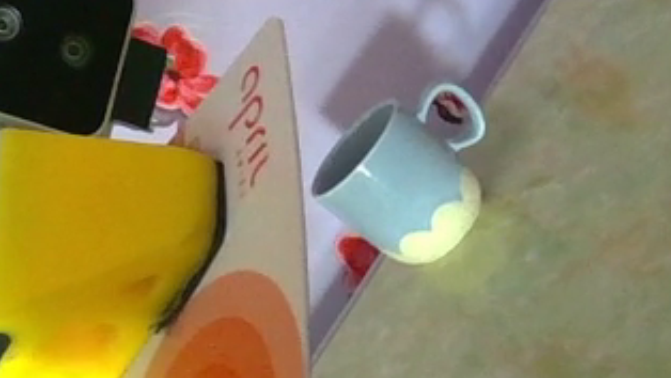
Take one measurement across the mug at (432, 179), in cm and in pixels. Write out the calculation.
Physical span ≈ 11.3 cm
Endpoints: (360, 120), (475, 215)
Apparent span = √((475 - 360)² + (215 - 120)²) = 149 px
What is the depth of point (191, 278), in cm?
11.7
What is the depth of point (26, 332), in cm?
11.8
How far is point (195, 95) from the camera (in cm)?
75.1
